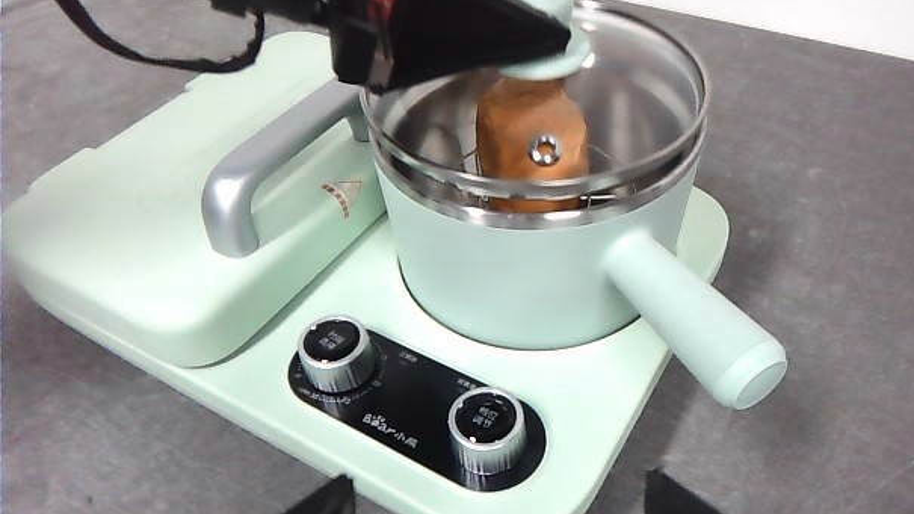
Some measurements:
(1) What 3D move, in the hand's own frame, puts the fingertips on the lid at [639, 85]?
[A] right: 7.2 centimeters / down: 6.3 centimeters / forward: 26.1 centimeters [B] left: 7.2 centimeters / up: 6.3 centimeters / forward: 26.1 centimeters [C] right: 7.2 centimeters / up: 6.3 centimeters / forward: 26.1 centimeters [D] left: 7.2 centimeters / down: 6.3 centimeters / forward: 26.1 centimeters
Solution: C
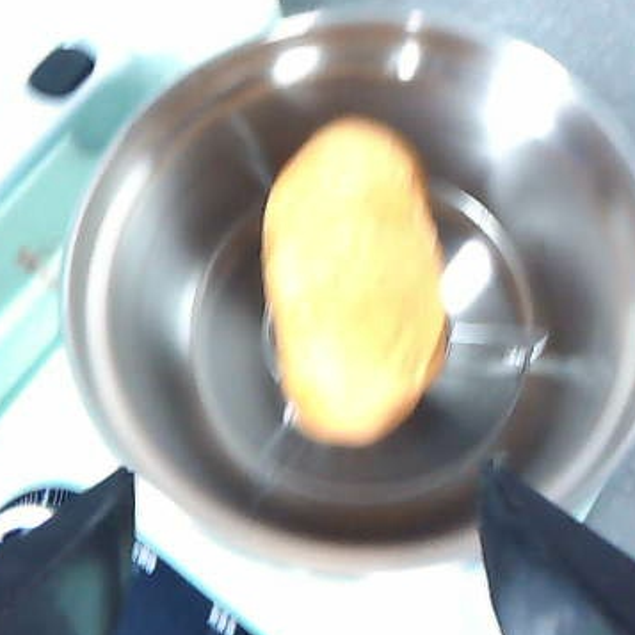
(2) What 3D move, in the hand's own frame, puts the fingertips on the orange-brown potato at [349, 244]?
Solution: right: 1.2 centimeters / up: 1.0 centimeters / forward: 9.6 centimeters
